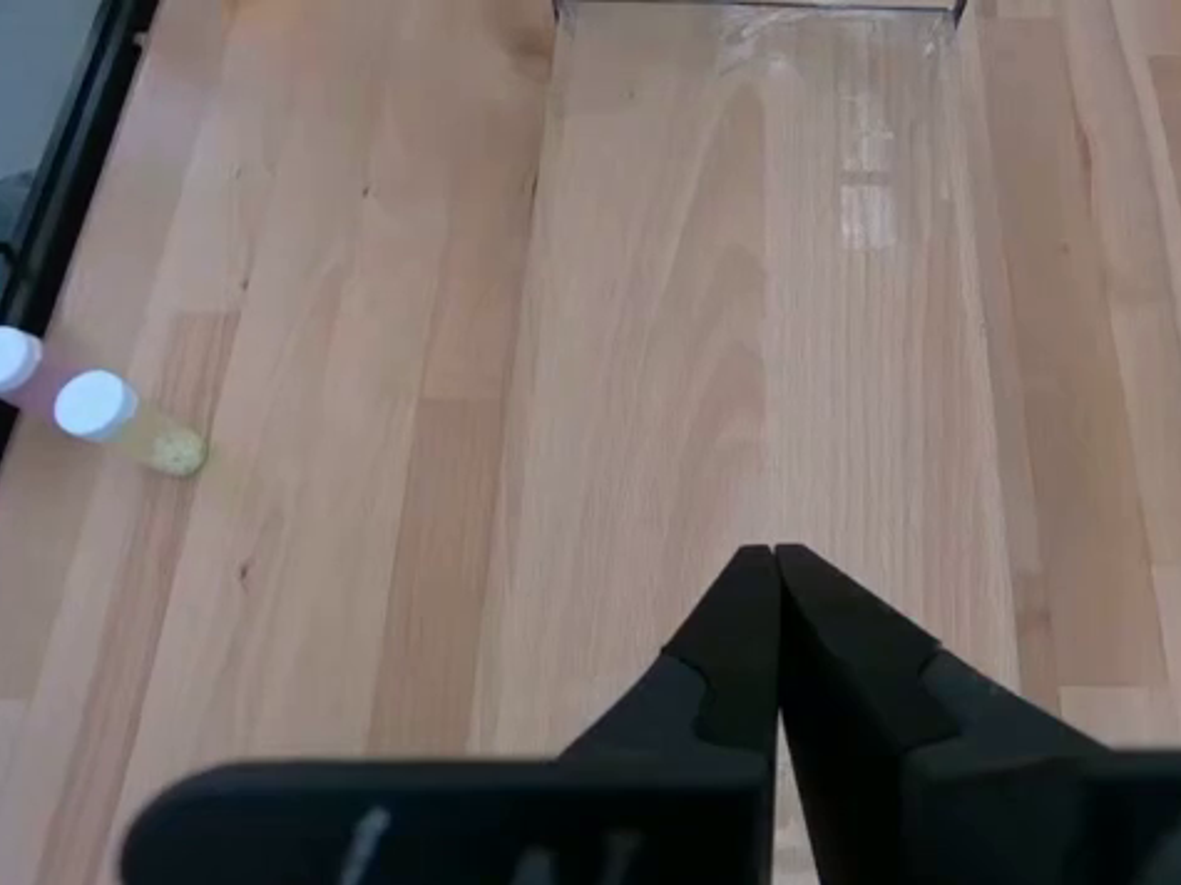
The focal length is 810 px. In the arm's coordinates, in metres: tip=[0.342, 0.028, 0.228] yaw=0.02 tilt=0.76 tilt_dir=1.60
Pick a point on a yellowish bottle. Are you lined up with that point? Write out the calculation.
Yellowish bottle: pixel (105, 413)
Going straight down, the gripper lands at: (727, 723)
Offset right in the picture ≈ -0.242 m
Offset up in the picture ≈ 0.107 m
Picture right, in the arm's axes = (cos(yaw), sin(yaw)) = (cos(0.02), sin(0.02)) = (1.000, 0.020)
Picture up, in the arm's axes = (-sin(yaw), cos(yaw)) = (-0.020, 1.000)
Move = offset right * picture right + offset up * picture up = -0.242 * (1.000, 0.020) + 0.107 * (-0.020, 1.000) = (-0.244, 0.102) m
New position = tip + move = (0.342, 0.028) + (-0.244, 0.102) = (0.098, 0.130) m
Distance to move = sqrt((-0.244)^2 + 0.102^2) = 0.264 m
Lined up (within 0.02 m)? 0.264 >= 0.02, so no
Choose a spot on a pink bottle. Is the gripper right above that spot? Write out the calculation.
Pink bottle: pixel (6, 369)
Going straight down, the gripper lands at: (727, 723)
Offset right in the picture ≈ -0.286 m
Offset up in the picture ≈ 0.126 m
Picture right, in the arm's axes = (cos(yaw), sin(yaw)) = (cos(0.02), sin(0.02)) = (1.000, 0.020)
Picture up, in the arm's axes = (-sin(yaw), cos(yaw)) = (-0.020, 1.000)
Move = offset right * picture right + offset up * picture up = -0.286 * (1.000, 0.020) + 0.126 * (-0.020, 1.000) = (-0.289, 0.120) m
New position = tip + move = (0.342, 0.028) + (-0.289, 0.120) = (0.053, 0.148) m
Distance to move = sqrt((-0.289)^2 + 0.120^2) = 0.313 m
Lined up (within 0.02 m)? 0.313 >= 0.02, so no
